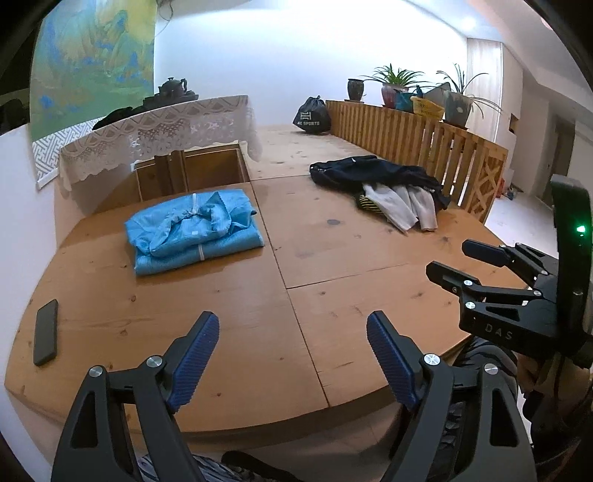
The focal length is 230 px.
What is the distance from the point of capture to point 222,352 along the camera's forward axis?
275 mm

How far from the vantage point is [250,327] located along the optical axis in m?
0.309

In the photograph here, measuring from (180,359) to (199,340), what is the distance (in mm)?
16

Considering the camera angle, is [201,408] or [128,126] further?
[128,126]

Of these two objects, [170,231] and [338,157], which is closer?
[170,231]

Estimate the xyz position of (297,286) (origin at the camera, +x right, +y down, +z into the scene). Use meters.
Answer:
(0.005, 0.057, 0.374)

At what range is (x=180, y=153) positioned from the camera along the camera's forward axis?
852 mm

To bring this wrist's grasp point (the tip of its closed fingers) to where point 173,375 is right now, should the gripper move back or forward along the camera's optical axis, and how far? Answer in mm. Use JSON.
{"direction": "back", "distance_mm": 61}

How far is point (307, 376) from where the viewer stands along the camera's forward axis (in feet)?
0.829

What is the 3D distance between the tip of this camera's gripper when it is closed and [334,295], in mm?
239

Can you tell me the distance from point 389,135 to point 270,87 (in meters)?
1.238

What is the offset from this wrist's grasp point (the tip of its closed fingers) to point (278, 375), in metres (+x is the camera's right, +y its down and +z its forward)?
(-0.020, 0.120, 0.123)

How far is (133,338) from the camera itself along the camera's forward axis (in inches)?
10.64

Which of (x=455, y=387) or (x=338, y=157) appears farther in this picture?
(x=338, y=157)

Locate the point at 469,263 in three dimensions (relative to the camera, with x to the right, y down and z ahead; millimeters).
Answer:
(408, 28, 416)

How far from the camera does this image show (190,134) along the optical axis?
56.9 centimetres

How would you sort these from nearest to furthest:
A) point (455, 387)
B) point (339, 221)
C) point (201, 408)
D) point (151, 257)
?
point (455, 387)
point (201, 408)
point (151, 257)
point (339, 221)

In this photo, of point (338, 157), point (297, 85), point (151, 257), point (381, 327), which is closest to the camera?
point (381, 327)

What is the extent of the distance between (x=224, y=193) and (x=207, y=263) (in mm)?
234

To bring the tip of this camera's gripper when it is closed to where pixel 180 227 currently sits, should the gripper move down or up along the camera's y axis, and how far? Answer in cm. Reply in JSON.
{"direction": "up", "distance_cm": 8.4}

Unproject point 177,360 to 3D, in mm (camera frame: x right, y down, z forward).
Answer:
(-48, 45, 77)

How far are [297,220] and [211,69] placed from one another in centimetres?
177.5

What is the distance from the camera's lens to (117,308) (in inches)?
12.18

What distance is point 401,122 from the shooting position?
0.845 meters

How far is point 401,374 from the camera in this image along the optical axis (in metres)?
0.076

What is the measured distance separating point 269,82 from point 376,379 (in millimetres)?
2090

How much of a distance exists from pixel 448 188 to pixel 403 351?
84.6 cm
